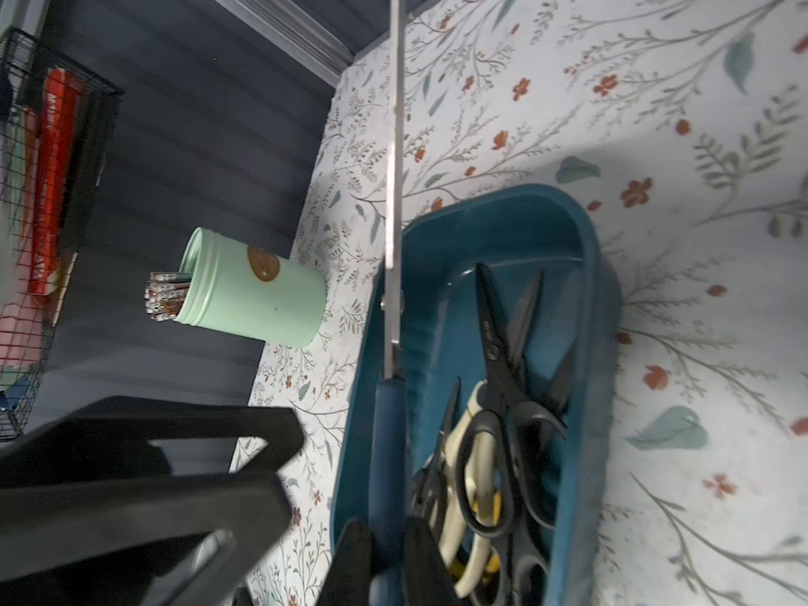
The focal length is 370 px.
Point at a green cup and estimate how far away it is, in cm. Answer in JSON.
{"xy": [258, 296], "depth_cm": 43.1}
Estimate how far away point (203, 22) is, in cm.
54.4
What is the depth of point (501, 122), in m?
0.31
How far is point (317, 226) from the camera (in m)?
0.56
